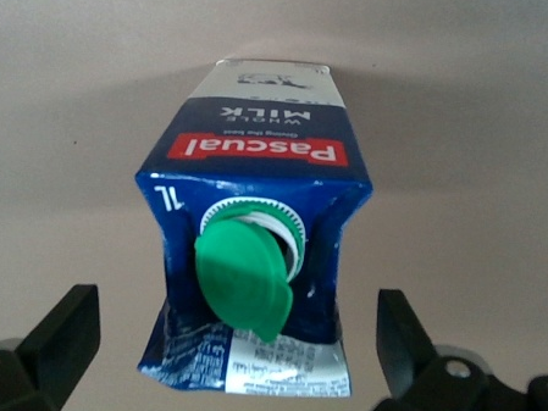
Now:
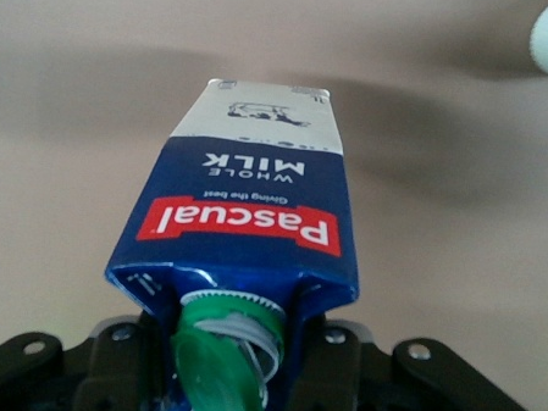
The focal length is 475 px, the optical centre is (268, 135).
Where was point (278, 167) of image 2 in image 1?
moved
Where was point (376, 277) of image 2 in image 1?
out of view
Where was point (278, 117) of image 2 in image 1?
moved
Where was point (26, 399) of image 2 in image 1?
on the gripper
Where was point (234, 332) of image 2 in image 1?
moved
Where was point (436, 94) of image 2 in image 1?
out of view
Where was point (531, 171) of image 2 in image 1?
out of view
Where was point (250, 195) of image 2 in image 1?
moved
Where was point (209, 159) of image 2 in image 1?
moved
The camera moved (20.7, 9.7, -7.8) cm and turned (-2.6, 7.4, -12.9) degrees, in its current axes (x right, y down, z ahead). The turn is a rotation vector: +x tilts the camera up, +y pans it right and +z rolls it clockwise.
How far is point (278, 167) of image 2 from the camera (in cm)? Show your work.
In image 1: it moved, so can't triangulate
Estimated depth ≈ 15.6 cm
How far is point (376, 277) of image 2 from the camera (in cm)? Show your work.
In image 1: out of view, so can't triangulate
Estimated depth ≈ 52.4 cm
